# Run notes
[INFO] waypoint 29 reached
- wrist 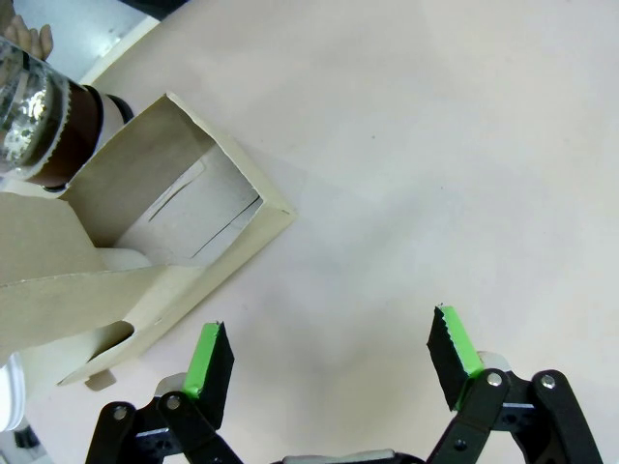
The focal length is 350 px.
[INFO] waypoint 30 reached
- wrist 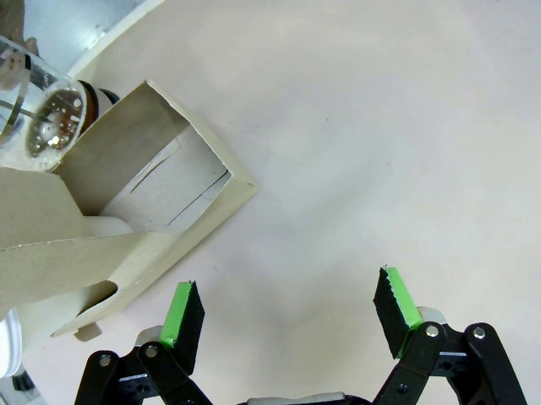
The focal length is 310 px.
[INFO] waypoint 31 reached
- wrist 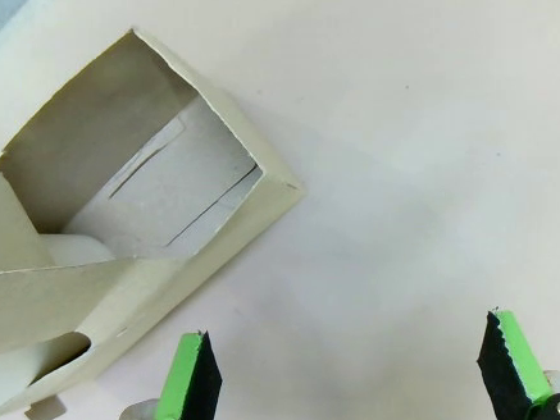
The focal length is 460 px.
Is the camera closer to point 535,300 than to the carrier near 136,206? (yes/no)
Yes
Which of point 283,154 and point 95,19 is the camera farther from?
Point 95,19
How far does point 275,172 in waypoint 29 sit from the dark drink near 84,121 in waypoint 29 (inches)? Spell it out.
Six inches
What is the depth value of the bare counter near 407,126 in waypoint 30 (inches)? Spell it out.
Nine inches
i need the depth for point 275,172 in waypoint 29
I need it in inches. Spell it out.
Ten inches
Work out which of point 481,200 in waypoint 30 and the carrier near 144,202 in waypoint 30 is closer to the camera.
Point 481,200 in waypoint 30
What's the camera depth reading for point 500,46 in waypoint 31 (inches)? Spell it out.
Nine inches
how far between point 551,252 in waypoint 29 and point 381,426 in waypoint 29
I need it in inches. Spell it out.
Seven inches
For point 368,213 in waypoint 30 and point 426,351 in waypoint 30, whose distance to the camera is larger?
Point 368,213 in waypoint 30
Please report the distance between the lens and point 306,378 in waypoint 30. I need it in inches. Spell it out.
Nine inches
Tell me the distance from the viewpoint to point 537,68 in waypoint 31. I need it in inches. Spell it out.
Nine inches
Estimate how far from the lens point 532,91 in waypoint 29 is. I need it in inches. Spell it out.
Nine inches
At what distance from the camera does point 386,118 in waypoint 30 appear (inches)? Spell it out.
Nine inches
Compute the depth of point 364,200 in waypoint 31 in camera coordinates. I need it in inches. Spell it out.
Nine inches
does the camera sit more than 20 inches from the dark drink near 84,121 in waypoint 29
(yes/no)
No
